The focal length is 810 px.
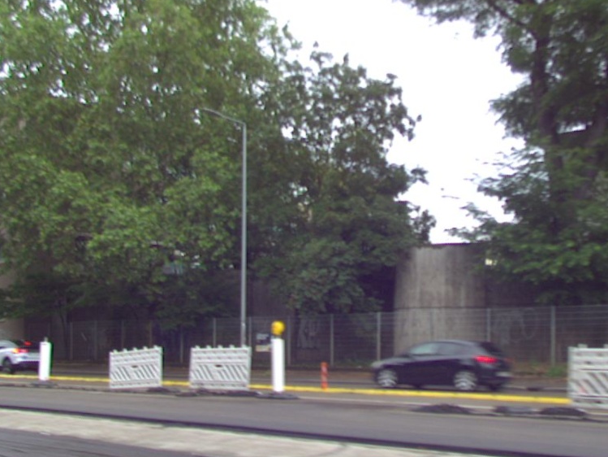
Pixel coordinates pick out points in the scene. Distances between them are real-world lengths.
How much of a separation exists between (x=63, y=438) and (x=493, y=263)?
19.5 meters

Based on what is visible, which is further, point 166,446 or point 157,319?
point 157,319

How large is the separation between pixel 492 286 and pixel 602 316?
14.4 feet

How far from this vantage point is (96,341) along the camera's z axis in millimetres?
51207

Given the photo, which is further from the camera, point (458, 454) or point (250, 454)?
point (250, 454)

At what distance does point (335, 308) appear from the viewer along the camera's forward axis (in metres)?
35.0

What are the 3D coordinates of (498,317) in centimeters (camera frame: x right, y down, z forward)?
(768, 341, 3176)

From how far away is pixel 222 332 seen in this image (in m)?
39.8

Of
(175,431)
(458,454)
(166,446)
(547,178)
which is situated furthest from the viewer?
(547,178)

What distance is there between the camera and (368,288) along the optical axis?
34.6 meters

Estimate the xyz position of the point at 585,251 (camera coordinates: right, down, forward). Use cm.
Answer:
(914, 74, 2618)

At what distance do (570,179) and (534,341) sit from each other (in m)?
7.26

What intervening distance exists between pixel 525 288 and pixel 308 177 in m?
13.3

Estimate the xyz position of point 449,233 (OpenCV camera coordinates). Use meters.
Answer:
(5.59, 0.22, 31.11)

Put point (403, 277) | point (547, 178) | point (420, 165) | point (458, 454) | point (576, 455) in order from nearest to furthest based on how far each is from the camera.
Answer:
1. point (576, 455)
2. point (458, 454)
3. point (547, 178)
4. point (403, 277)
5. point (420, 165)

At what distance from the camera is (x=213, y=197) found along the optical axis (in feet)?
117

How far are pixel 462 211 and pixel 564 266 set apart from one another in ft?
15.4

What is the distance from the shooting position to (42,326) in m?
51.7

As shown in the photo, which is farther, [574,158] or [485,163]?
[574,158]

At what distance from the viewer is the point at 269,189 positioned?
3859cm

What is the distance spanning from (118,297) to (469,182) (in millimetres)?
20584

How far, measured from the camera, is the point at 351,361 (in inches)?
1416

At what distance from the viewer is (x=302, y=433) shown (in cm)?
1135
